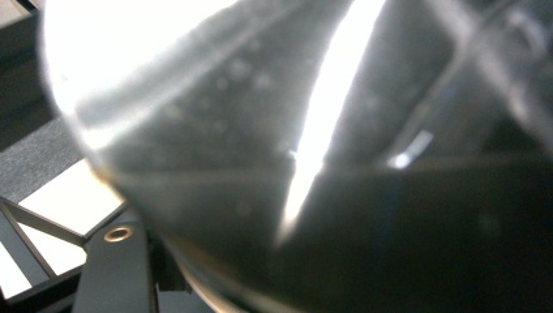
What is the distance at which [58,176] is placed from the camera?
36.4 centimetres

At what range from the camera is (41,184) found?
35.8cm

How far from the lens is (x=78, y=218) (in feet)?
1.102

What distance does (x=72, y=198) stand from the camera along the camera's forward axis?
350 mm
